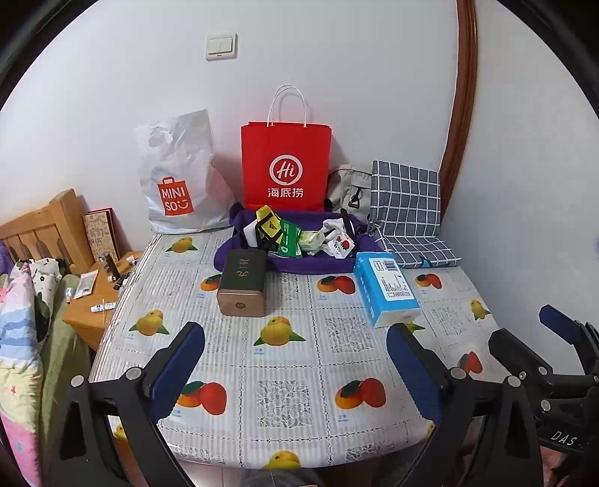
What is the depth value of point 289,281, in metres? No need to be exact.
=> Estimated at 0.48 metres.
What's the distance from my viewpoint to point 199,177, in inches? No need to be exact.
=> Roughly 19 inches.
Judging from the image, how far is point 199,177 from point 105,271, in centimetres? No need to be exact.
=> 61 centimetres or so.
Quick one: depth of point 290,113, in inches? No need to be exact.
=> Looks like 22 inches.
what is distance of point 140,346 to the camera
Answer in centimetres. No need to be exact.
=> It's about 32 centimetres away.
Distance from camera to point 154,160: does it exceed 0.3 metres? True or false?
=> True.
